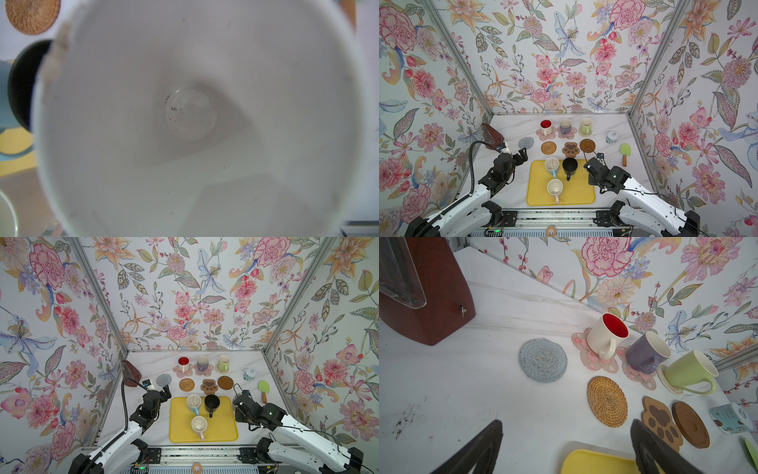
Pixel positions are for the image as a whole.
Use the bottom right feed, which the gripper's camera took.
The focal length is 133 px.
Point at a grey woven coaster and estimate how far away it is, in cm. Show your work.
Location: (542, 360)
Opposite edges: (519, 349), (565, 370)
Apparent size = sqrt((565 - 519)^2 + (370 - 349)^2) = 51 px
Physical size: about 10.6 cm
Distance from the camera = focal length * physical size / apparent size = 133 * 10.6 / 51 = 27.6 cm
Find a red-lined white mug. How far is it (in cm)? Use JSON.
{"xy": [604, 338], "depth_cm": 32.8}
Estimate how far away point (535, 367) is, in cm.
27.1
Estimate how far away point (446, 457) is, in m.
0.162
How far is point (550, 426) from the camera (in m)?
0.227
